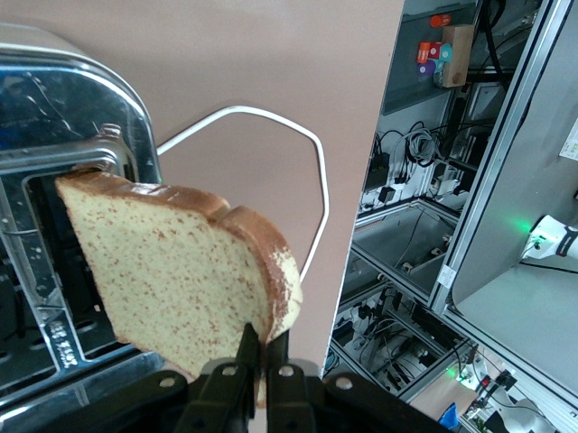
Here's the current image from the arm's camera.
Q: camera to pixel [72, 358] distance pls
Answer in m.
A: 0.232 meters
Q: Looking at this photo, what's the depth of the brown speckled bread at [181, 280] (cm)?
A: 17.1 centimeters
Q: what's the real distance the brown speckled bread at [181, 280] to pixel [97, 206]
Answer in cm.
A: 5.6 centimeters
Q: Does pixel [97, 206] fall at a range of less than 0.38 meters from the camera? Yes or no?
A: yes
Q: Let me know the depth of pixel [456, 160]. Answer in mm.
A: 2085 millimeters
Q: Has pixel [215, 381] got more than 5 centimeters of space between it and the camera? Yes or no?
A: yes
